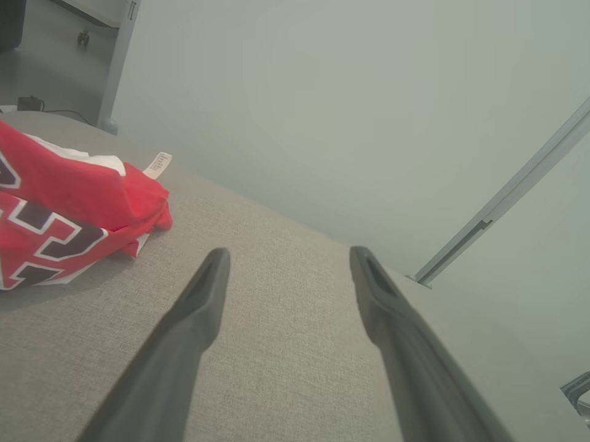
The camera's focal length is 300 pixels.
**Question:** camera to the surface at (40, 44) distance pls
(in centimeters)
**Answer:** around 158.6 centimeters

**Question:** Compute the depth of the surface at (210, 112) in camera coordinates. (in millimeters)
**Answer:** around 731 millimeters

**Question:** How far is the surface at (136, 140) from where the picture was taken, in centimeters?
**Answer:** around 77.3 centimeters

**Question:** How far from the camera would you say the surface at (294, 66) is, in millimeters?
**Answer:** around 677 millimeters

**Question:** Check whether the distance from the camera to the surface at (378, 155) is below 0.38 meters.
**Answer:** no

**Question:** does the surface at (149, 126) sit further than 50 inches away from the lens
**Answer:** no

